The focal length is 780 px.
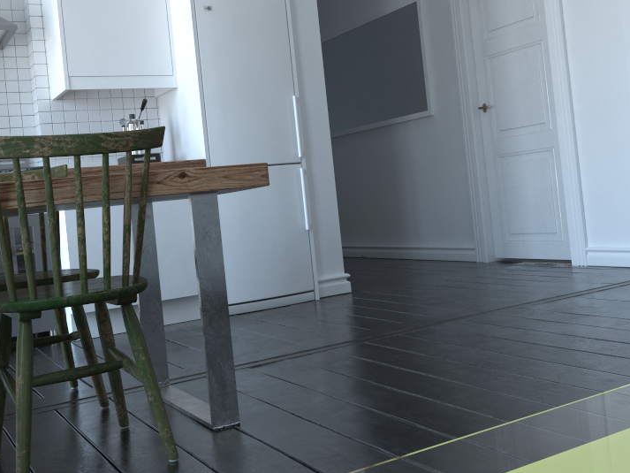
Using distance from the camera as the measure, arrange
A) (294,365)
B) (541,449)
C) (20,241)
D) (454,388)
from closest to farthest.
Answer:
1. (454,388)
2. (294,365)
3. (20,241)
4. (541,449)

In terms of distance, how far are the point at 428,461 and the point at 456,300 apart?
12.7ft

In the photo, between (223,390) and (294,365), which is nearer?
(223,390)

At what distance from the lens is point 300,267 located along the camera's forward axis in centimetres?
457

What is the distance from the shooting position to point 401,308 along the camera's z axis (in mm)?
3994

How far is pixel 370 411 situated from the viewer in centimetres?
221

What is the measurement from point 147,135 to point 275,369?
1266 mm

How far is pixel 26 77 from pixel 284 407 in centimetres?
316

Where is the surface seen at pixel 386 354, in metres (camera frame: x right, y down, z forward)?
(0.27, 0.44, 2.94)

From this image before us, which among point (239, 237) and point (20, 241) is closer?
point (20, 241)

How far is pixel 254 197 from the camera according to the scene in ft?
14.5

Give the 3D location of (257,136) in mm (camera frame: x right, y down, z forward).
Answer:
(-328, -571, 4420)

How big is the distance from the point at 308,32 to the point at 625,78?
1896 mm

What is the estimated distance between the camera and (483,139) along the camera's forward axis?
568 cm

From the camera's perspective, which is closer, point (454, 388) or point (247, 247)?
point (454, 388)

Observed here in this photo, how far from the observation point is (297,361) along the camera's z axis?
2.98 metres

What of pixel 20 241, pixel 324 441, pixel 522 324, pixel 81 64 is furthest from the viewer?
pixel 81 64

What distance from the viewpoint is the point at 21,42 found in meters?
4.61

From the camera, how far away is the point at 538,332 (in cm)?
303

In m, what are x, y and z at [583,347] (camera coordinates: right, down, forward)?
(0.93, 0.38, 2.72)

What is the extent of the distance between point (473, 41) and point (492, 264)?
5.40 feet

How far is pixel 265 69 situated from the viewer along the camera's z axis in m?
4.45

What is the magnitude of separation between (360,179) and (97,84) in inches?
127
